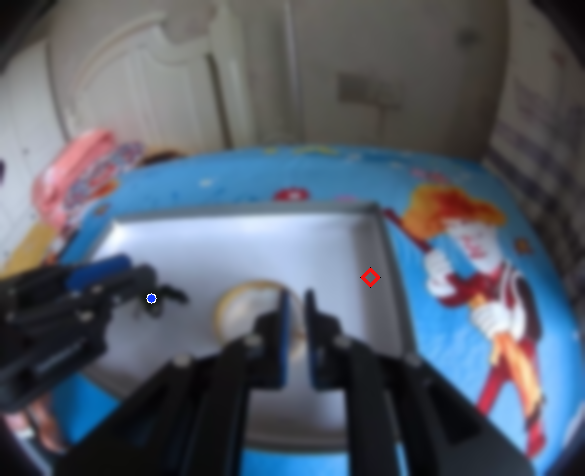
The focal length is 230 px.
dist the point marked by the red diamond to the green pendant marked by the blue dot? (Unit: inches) 7in.
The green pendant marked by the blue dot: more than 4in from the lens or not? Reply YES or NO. YES.
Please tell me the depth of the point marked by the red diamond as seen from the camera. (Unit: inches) 6in.
